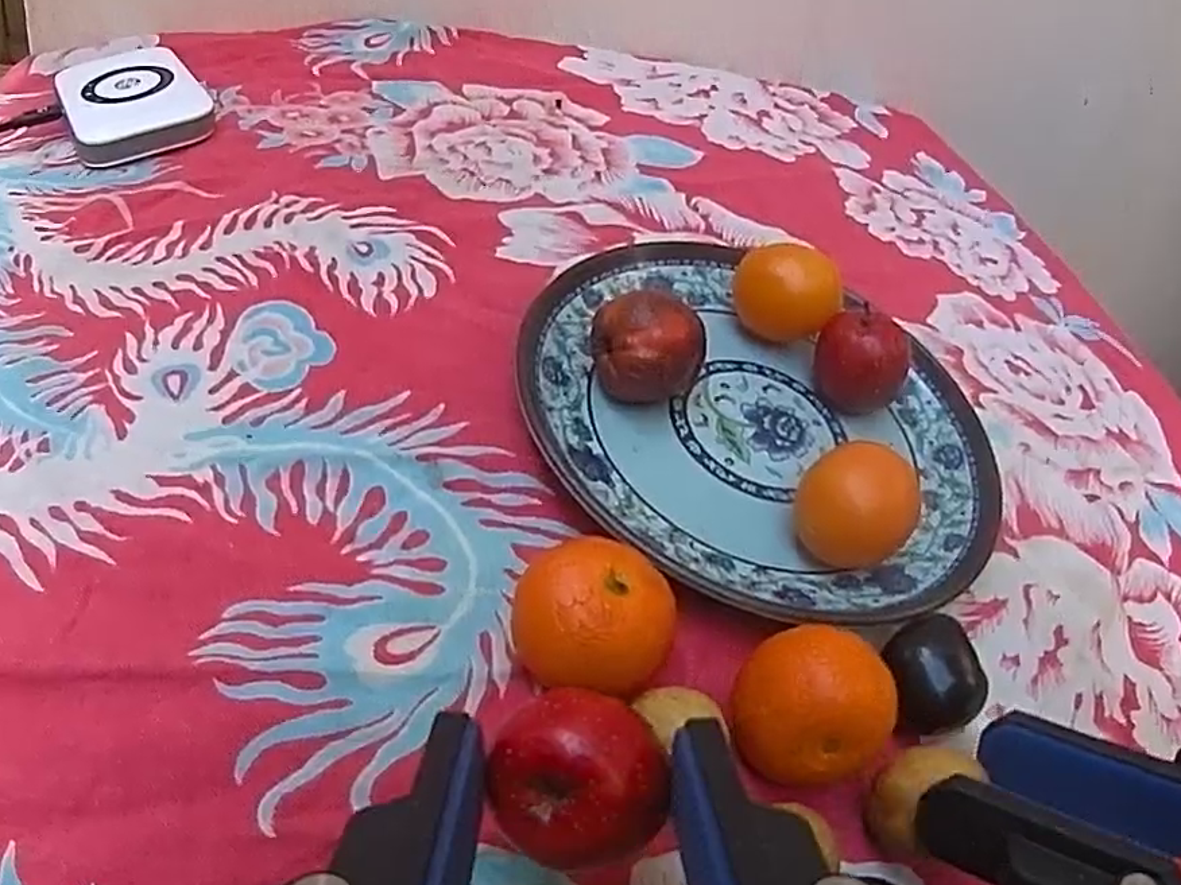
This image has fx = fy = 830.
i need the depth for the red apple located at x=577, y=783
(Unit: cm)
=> 11.8 cm
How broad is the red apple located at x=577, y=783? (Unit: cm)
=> 2.7 cm
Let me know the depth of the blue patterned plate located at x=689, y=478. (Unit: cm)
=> 21.8 cm
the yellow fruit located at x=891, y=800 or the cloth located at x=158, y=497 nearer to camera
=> the yellow fruit
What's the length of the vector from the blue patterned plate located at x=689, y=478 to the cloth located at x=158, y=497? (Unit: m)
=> 0.136 m
